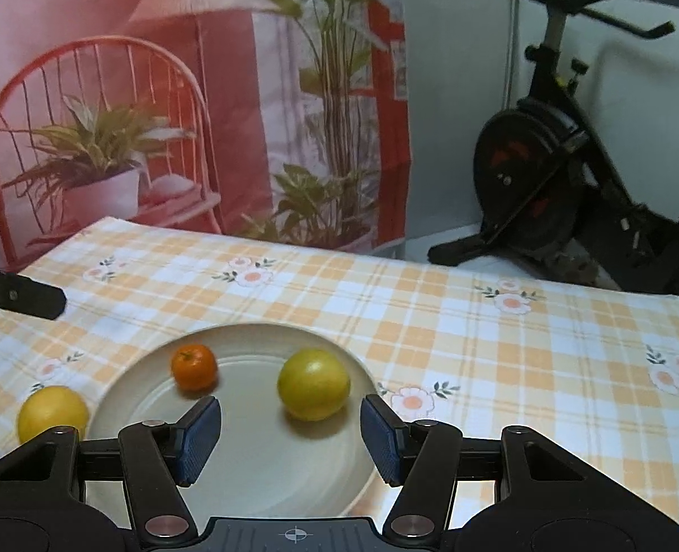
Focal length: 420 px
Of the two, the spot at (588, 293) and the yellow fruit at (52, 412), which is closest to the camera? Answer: yellow fruit at (52, 412)
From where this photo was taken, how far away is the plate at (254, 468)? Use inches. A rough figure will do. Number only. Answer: 9
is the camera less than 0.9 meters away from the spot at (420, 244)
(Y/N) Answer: N.
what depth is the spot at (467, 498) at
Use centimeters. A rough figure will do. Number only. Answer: 21
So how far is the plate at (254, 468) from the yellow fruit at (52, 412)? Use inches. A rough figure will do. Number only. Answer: 5
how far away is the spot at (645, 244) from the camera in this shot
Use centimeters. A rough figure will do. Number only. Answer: 82
